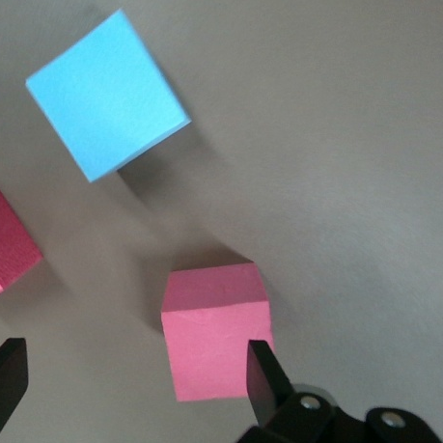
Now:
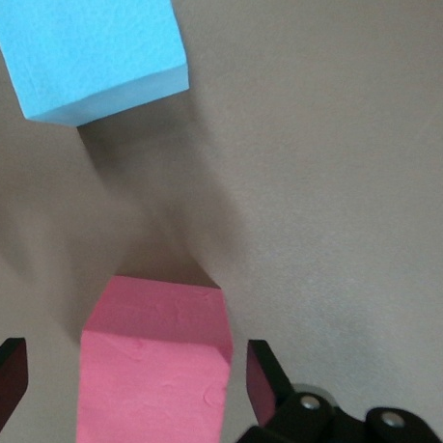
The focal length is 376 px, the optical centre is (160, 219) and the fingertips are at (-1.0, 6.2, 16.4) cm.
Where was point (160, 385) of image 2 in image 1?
[224, 338]
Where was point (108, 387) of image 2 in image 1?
[188, 348]
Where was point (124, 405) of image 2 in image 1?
[202, 359]
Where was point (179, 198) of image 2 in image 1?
[205, 203]
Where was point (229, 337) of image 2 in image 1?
[265, 294]
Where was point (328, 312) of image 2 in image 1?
[342, 260]
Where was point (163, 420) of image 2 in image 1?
[232, 362]
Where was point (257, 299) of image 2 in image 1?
[283, 263]
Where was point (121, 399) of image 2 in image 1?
[199, 354]
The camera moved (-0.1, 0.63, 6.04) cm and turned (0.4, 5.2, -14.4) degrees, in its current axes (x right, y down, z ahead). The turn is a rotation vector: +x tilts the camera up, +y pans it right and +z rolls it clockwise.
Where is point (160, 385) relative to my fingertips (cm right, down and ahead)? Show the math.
Same point in image 1: (224, 338)
Lens distortion: small
Without the rotation = (224, 338) rotated by (-0.4, -5.2, 14.4) degrees = (158, 348)
Shift in y = 348 - 385 = -37 px
Pixels from centre = 348 - 219 = 129 px
Depth = (focal length * move down - pixels from centre * move ahead) / shift = (376 * 0.63 - 129 * 6.04) / (-37) = (236.88 - 779.16) / (-37) = -542.28 / (-37) = 14.7 cm
Right of the camera = (x - centre x) * depth / focal length = (160 - 160) * 14.7 / 376 = 0.0 cm
Down from the camera = (y - centre y) * depth / focal length = (385 - 219) * 14.7 / 376 = 6.5 cm
From the fingertips = (right, down, depth) - fingertips = (0.0, 6.5, 14.7) - (-1.0, 6.2, 16.4) = (1.0, 0.3, -1.7) cm
Between the fingers? yes
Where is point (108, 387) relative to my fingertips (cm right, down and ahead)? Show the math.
Same point in image 1: (188, 348)
Lens distortion: small
Without the rotation = (188, 348) rotated by (-0.4, -5.2, 14.4) degrees = (121, 350)
Shift in y = 350 - 387 = -37 px
Pixels from centre = 350 - 219 = 131 px
Depth = (focal length * move down - pixels from centre * move ahead) / shift = (376 * 0.63 - 131 * 6.04) / (-37) = (236.88 - 791.24) / (-37) = -554.36 / (-37) = 15.0 cm
Right of the camera = (x - centre x) * depth / focal length = (108 - 160) * 15.0 / 376 = -2.1 cm
Down from the camera = (y - centre y) * depth / focal length = (387 - 219) * 15.0 / 376 = 6.7 cm
From the fingertips = (right, down, depth) - fingertips = (-2.1, 6.7, 15.0) - (-1.0, 6.2, 16.4) = (-1.1, 0.5, -1.4) cm
Between the fingers? yes
